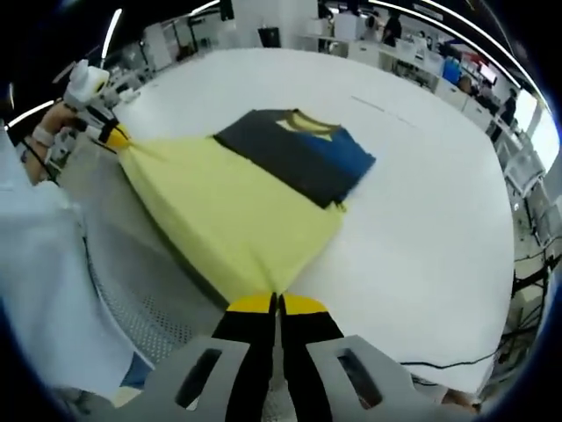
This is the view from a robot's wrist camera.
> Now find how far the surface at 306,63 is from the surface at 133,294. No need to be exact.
about 1095 millimetres
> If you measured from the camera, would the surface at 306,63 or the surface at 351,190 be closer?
the surface at 351,190
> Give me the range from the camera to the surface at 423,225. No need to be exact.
about 256 millimetres
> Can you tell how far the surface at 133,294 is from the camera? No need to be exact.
about 224 millimetres
